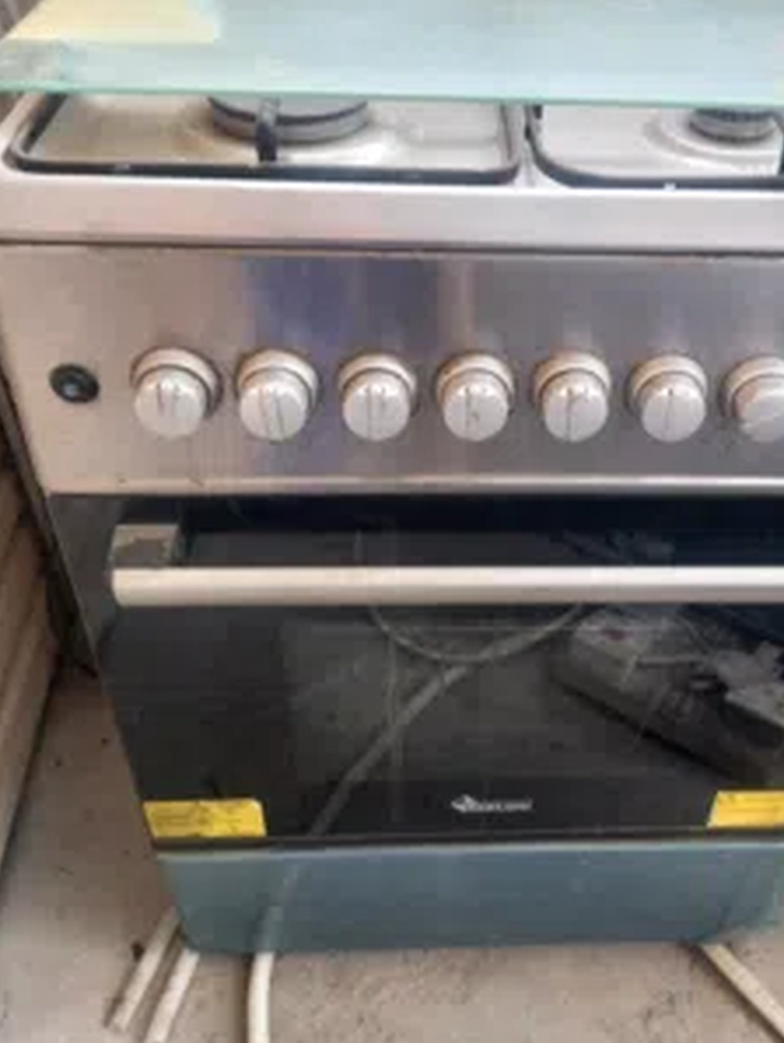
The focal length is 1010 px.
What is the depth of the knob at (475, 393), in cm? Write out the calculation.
Edges: (475, 353), (475, 443)
True span ≈ 5.3 cm
Apparent span = 443 - 353 = 90 px
Distance from the camera = focal length × true span / apparent span = 1010 × 5.3 / 90 = 59.5 cm
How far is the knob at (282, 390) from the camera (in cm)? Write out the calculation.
Edges: (277, 350), (277, 443)
True span ≈ 5.5 cm
Apparent span = 443 - 350 = 93 px
Distance from the camera = focal length × true span / apparent span = 1010 × 5.5 / 93 = 59.7 cm
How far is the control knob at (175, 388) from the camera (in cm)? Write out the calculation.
Edges: (175, 348), (175, 439)
True span ≈ 5.3 cm
Apparent span = 439 - 348 = 91 px
Distance from the camera = focal length × true span / apparent span = 1010 × 5.3 / 91 = 58.8 cm
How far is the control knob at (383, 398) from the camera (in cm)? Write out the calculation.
Edges: (378, 353), (378, 443)
True span ≈ 5.3 cm
Apparent span = 443 - 353 = 90 px
Distance from the camera = focal length × true span / apparent span = 1010 × 5.3 / 90 = 59.5 cm
